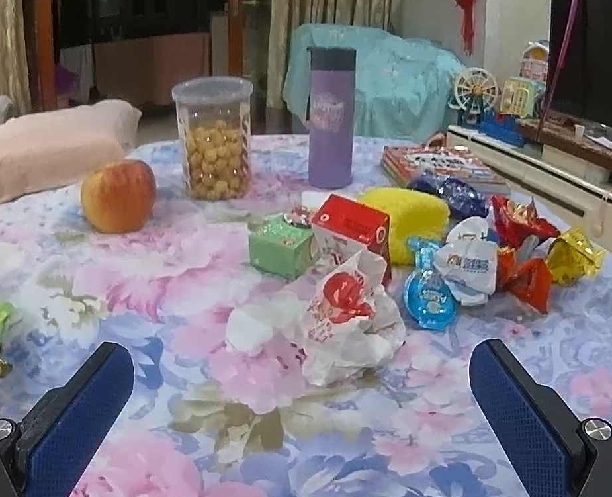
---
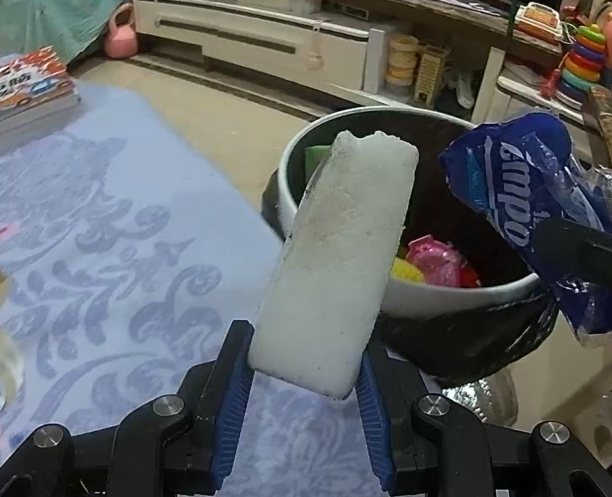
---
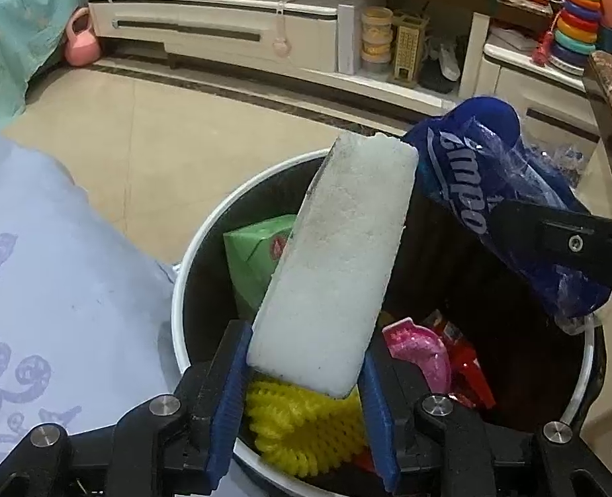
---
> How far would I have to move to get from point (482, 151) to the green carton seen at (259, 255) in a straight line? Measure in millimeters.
127
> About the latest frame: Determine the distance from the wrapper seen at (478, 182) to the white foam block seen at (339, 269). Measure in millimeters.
70
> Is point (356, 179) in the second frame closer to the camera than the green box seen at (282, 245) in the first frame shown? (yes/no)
Yes.
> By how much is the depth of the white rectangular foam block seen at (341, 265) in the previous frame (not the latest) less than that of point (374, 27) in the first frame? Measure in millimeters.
2560
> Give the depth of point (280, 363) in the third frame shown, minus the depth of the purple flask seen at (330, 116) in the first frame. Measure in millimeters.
-437
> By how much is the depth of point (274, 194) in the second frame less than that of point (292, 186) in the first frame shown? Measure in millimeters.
300
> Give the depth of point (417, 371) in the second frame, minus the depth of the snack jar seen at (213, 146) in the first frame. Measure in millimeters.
-402
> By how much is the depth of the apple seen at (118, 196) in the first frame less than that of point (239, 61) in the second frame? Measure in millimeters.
1010
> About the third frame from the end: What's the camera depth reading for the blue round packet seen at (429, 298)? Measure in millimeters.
312
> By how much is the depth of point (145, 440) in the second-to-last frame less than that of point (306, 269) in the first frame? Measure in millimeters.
299
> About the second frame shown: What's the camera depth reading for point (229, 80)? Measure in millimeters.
1488
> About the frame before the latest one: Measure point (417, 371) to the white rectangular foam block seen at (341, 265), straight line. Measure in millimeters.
33
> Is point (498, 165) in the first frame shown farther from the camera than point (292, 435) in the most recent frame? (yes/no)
Yes.
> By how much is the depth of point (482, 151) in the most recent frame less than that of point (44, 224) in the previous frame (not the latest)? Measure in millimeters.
116
